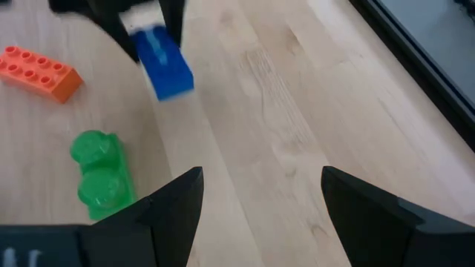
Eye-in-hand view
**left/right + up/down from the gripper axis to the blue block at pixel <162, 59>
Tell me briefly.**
Move 7.3 centimeters left and 4.5 centimeters up.

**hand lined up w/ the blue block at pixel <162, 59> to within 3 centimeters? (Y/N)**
N

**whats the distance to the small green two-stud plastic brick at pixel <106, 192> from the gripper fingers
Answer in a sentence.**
The straight-line distance between the gripper tips and the small green two-stud plastic brick at pixel <106, 192> is 11.1 centimeters.

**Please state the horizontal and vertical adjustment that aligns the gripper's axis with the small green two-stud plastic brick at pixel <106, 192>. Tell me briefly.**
It's 9.8 centimeters left and 3.5 centimeters down.

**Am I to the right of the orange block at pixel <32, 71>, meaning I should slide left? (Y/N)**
Y

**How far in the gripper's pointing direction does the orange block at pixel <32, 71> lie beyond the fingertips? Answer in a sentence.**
The forward distance from the fingertips along the gripper's axis to the orange block at pixel <32, 71> is 11.7 centimeters.

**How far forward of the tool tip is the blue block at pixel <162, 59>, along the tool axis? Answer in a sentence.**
The gripper's remaining advance to be level with the blue block at pixel <162, 59> is 10.9 centimeters.

